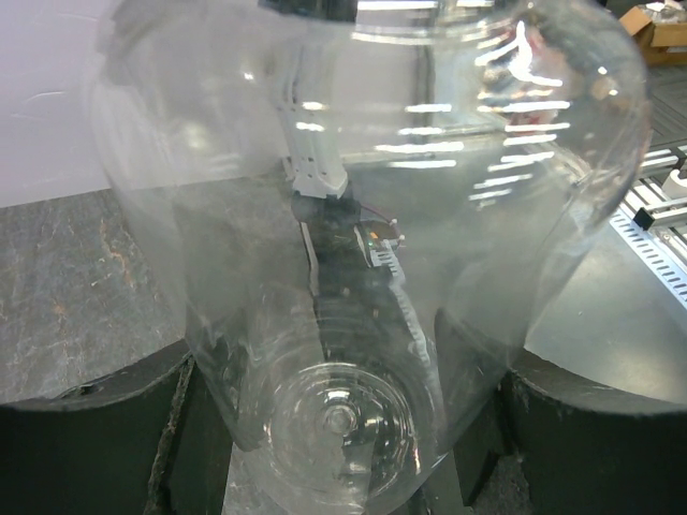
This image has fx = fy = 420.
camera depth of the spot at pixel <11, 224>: 72.6 cm
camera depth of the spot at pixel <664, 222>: 63.5 cm
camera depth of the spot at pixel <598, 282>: 58.5 cm
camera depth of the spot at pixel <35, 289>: 63.0 cm
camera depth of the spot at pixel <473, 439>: 10.3 cm
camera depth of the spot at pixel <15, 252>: 68.2 cm
